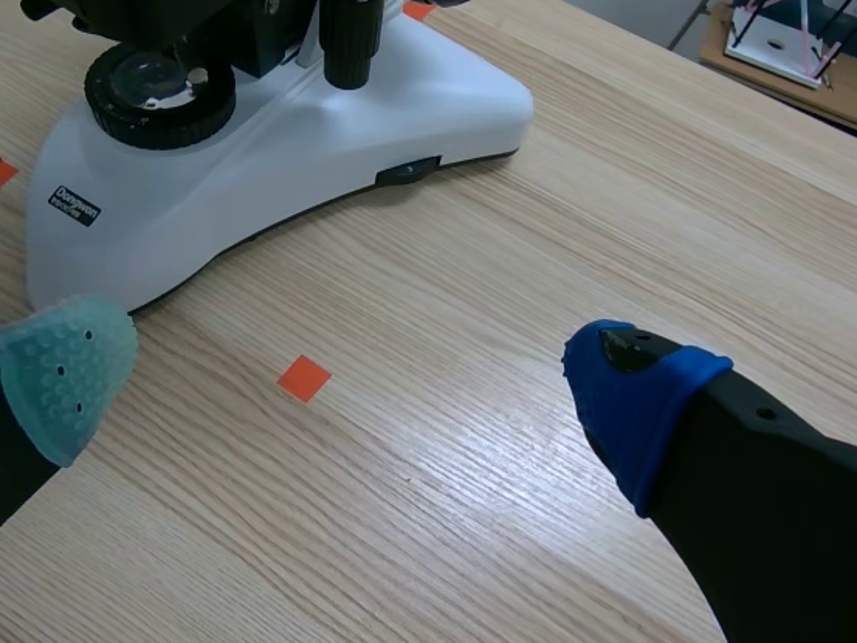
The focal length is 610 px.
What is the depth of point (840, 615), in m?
0.062
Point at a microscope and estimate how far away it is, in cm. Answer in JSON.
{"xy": [268, 89], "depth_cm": 29.0}
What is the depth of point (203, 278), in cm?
32.1
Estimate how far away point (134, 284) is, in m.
0.279
